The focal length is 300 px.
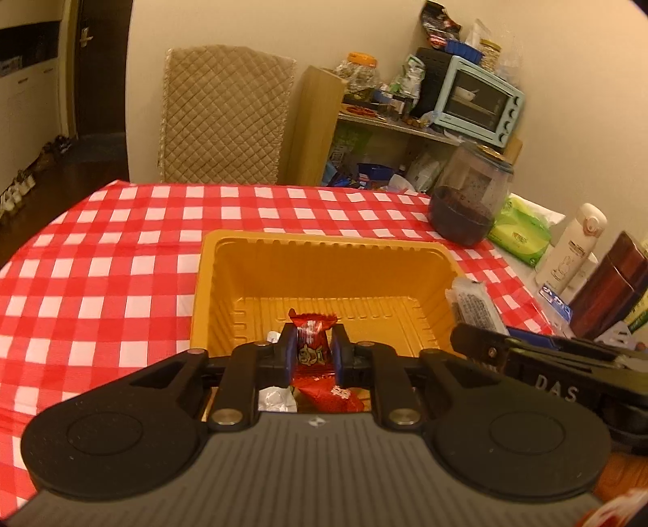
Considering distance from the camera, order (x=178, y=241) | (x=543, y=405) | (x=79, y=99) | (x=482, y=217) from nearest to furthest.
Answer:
(x=543, y=405)
(x=178, y=241)
(x=482, y=217)
(x=79, y=99)

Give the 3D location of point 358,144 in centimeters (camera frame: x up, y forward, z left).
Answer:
(50.2, 128.6, -19.1)

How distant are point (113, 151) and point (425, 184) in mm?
2383

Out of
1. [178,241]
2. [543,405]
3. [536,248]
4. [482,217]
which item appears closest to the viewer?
[543,405]

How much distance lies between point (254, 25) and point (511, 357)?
3.989ft

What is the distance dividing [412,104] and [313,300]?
39.00 inches

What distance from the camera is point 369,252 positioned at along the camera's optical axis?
0.313 metres

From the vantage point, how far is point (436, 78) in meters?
0.933

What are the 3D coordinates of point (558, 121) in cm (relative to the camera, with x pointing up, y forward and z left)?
(54.0, 82.7, -97.4)

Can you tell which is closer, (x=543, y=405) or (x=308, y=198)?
(x=543, y=405)

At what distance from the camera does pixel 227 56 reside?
76.7cm

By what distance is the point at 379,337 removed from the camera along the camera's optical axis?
0.984 feet

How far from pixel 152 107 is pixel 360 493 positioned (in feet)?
4.235

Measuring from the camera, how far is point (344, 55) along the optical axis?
1017 mm

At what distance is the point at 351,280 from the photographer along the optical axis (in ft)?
1.062

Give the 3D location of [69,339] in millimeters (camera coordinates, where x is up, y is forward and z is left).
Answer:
(-78, 205, 231)

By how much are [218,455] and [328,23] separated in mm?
1284

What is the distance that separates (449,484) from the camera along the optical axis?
0.038 metres

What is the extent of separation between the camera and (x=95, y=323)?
228 mm

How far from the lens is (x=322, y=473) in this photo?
44 mm

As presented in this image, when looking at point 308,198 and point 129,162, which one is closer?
point 308,198
